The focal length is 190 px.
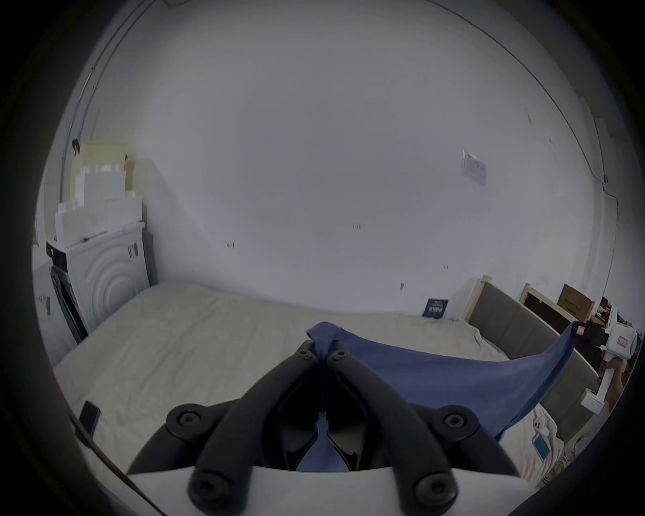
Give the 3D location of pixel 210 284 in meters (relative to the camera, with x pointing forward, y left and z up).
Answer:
(1.020, 0.681, -0.158)

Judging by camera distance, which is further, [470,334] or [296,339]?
[470,334]

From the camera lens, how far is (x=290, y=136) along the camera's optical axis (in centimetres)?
78.5

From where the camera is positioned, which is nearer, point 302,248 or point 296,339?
point 296,339

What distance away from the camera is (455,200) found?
882 millimetres

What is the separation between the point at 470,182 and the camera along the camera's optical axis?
0.844 m

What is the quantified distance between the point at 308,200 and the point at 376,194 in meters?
0.336

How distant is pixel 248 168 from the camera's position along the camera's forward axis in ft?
2.727

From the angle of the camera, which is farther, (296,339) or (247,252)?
(247,252)

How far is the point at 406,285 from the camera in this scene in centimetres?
103.5

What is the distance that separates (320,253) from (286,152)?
0.535 metres

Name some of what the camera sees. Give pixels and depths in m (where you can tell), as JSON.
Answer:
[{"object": "lit phone", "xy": [542, 446]}, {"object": "bed", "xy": [216, 335], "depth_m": 0.653}, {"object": "small white controller", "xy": [538, 424]}, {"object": "dark phone", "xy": [89, 415]}]

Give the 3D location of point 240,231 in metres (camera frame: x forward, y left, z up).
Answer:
(0.931, 0.431, 0.141)

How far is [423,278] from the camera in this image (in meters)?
1.027

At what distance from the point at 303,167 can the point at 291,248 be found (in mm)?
407

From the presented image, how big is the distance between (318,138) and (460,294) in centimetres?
128.8

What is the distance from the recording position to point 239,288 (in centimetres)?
102.6

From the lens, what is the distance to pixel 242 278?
3.309 ft
